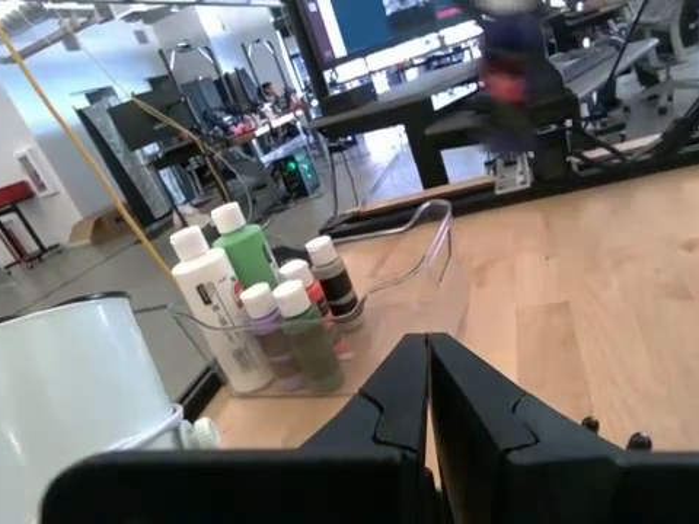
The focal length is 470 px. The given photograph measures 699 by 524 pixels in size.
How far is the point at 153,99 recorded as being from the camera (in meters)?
4.313

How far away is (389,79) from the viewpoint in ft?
4.319

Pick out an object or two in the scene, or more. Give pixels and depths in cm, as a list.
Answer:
- tall white bottle (210, 293): 42.1 cm
- tall green bottle (245, 252): 45.0 cm

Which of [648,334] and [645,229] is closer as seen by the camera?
[648,334]

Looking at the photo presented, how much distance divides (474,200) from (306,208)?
12.275 feet

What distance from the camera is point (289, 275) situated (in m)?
0.433

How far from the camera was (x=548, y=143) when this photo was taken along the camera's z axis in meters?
0.648

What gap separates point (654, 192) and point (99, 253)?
17.698ft

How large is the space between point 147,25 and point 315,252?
533.1 cm

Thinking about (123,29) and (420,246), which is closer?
(420,246)

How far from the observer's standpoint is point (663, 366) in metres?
0.312

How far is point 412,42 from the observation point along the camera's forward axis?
4.314ft

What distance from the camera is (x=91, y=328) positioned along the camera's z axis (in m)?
0.210

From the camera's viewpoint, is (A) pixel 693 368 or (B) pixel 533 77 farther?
(B) pixel 533 77

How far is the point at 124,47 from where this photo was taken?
4774mm

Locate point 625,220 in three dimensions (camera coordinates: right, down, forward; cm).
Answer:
(31.3, -4.7, 51.4)

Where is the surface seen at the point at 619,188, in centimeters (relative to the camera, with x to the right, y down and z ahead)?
(35.5, -9.7, 59.6)

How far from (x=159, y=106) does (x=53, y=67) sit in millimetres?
1451
